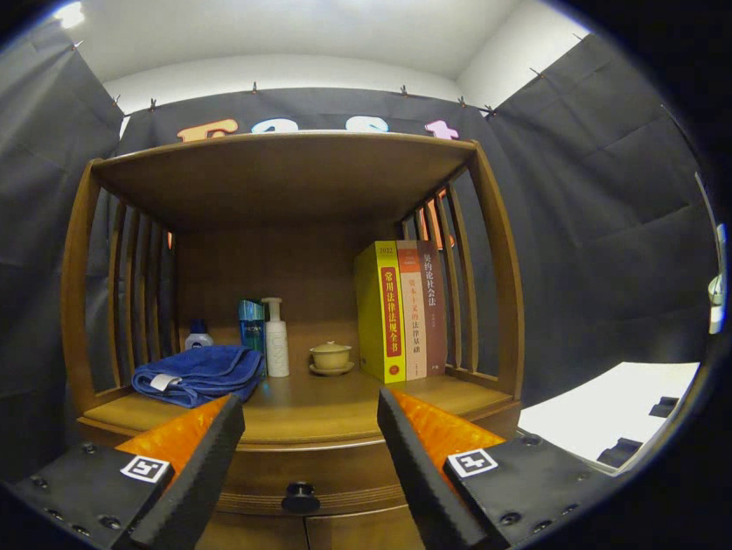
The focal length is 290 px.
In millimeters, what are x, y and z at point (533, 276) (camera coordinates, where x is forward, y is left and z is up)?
(1327, -889, -2)

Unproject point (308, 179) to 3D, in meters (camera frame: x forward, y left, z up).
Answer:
(0.472, 0.096, 0.193)

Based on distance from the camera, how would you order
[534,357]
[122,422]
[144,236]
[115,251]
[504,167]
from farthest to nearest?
[504,167] > [534,357] > [144,236] > [115,251] > [122,422]

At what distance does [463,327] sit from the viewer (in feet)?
1.680

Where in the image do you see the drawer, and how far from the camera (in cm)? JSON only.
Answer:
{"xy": [303, 479], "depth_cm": 23.8}

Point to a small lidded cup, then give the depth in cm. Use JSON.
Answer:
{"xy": [331, 356], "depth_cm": 56.5}

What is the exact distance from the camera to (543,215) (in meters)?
1.331

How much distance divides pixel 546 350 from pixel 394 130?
151.9cm

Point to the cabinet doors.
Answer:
(303, 546)

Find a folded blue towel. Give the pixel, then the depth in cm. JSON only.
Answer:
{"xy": [200, 375], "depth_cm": 35.3}

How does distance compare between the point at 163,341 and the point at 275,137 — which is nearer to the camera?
the point at 275,137

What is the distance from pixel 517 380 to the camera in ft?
1.090

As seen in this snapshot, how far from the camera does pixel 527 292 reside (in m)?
1.294

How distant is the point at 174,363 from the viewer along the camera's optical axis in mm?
372

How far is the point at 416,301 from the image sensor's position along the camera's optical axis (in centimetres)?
53.6

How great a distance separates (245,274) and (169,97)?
5.303 ft

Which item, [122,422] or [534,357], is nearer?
[122,422]

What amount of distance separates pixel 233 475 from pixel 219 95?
1822 mm

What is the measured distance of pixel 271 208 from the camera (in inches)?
22.27

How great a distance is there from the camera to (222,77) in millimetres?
1265

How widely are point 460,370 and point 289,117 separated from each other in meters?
1.430
